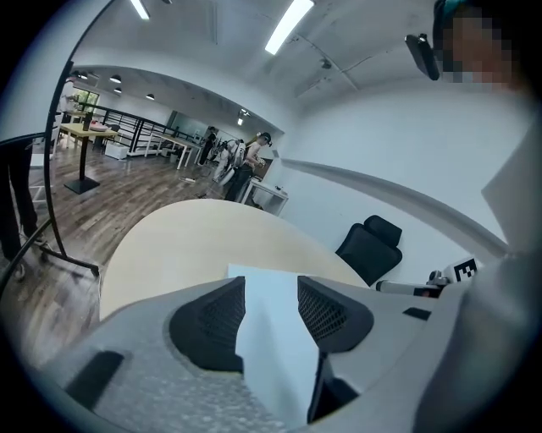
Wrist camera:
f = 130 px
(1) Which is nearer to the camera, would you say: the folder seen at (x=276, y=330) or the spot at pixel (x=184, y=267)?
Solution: the folder seen at (x=276, y=330)
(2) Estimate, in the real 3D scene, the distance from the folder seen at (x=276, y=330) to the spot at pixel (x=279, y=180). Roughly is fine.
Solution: 3106 mm
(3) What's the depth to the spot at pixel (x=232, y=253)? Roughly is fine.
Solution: 346 mm
